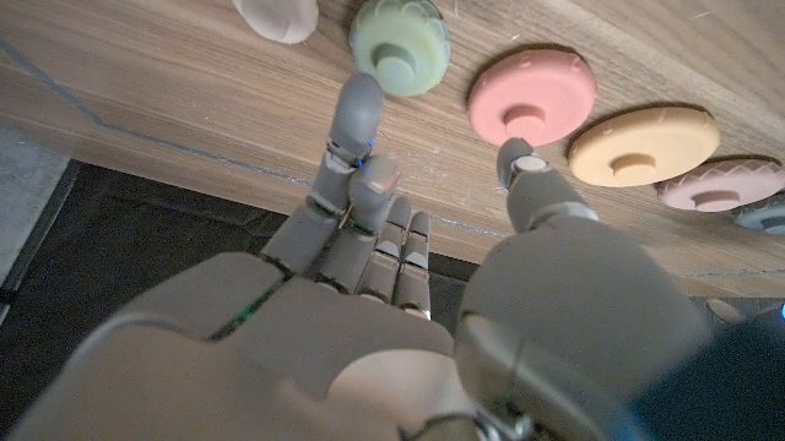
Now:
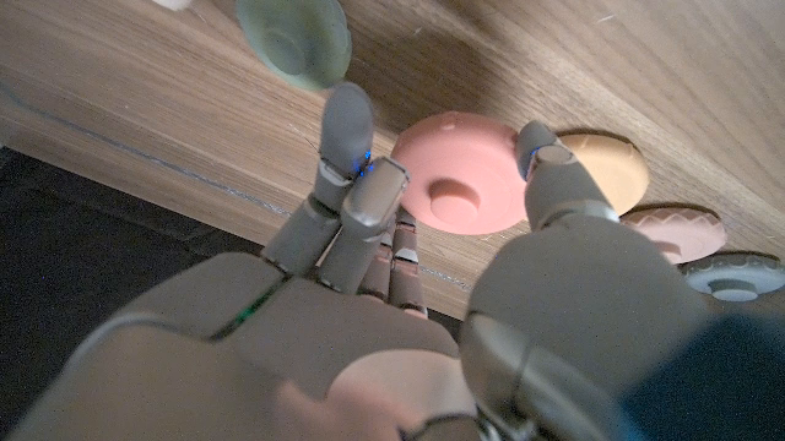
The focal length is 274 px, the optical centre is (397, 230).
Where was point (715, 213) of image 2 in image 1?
[778, 161]
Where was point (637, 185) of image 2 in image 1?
[706, 146]
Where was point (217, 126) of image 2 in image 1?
[293, 127]
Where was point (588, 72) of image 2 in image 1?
[675, 57]
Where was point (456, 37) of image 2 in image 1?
[552, 39]
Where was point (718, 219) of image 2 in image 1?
[780, 167]
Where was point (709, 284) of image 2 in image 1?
[762, 222]
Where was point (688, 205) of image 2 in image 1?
[753, 156]
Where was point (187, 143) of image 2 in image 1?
[257, 143]
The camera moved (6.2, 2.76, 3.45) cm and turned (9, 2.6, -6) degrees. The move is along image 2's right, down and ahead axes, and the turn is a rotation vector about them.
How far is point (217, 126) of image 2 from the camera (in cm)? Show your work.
In image 1: (293, 127)
Lens distortion: small, but non-square pixels can throw off triangulation
Depth ~ 27.7 cm
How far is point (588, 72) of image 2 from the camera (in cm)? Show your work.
In image 1: (675, 57)
Lens distortion: small, but non-square pixels can throw off triangulation
Depth ~ 14.6 cm
